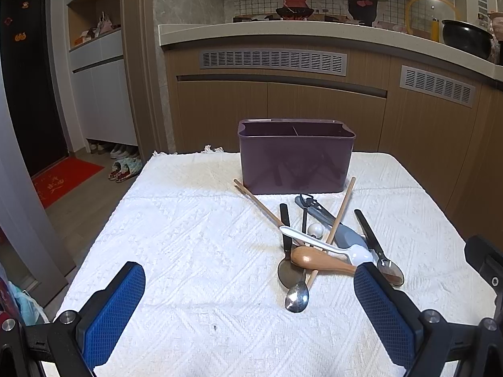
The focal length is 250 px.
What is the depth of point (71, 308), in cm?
22.1
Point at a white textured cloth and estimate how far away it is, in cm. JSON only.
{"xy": [211, 328], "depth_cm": 22.1}
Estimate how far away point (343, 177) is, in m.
0.402
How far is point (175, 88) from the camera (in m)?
1.052
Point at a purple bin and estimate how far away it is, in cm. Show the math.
Location: (287, 156)
Edge pixels: (240, 156), (350, 155)
Apparent span = √((350 − 240)² + (156 − 155)²) = 110 px
Physical span ≈ 17.8 cm
Distance from the camera = focal length × physical span ÷ apparent span = 250 × 17.8 ÷ 110 = 40.5 cm
